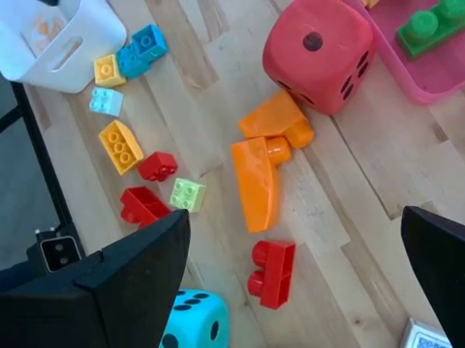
Question: If you flipped this picture across its vertical axis, on which side of the green brick at x=434, y=23 would the red brick at x=274, y=274 be: right or left?
Answer: right

Question: In a mirror-image copy of this photo, is the green brick at x=434, y=23 to the right or left of the red brick at x=274, y=274?
Answer: left

